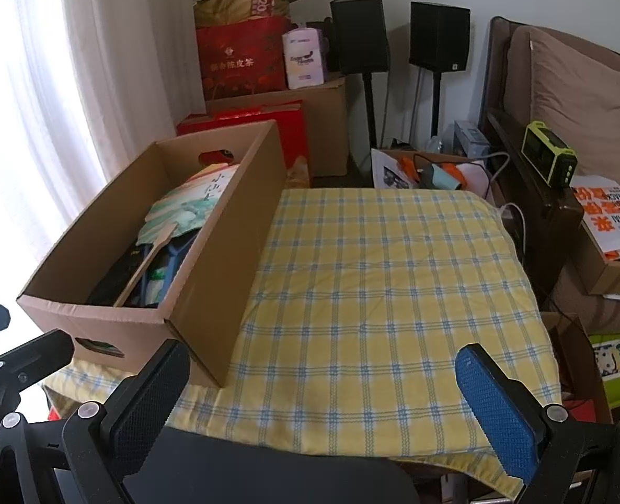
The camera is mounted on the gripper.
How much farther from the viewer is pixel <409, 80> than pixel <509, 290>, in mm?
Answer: 687 millimeters
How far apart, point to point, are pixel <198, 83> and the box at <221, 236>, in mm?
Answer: 649 millimeters
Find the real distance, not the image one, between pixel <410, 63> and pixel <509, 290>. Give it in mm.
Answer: 865 millimeters
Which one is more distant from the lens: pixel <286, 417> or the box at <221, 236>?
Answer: the box at <221, 236>
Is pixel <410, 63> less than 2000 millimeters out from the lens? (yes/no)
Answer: yes
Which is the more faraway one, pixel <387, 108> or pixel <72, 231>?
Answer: pixel <387, 108>
